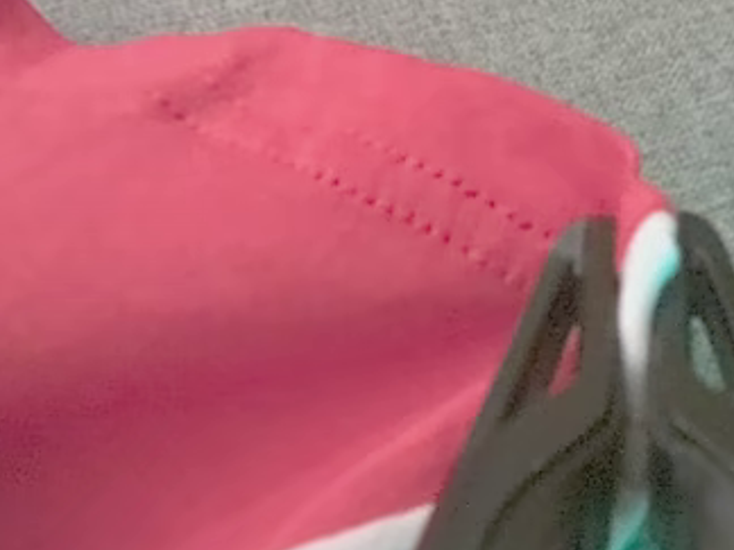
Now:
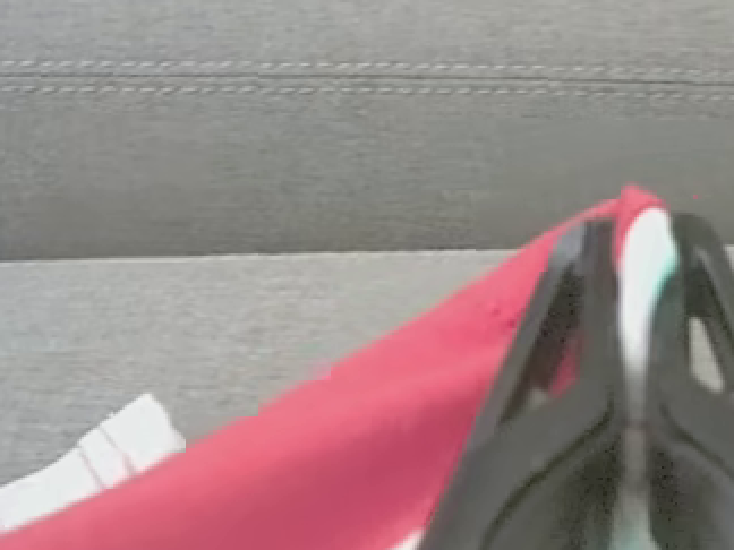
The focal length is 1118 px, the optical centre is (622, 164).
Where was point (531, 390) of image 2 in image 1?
on the gripper
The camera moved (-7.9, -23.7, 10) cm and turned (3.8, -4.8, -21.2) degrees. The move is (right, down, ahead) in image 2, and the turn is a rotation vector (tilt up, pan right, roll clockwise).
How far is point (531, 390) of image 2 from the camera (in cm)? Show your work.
In image 1: it moves with the camera, so can't triangulate
Depth by eye: about 8.4 cm
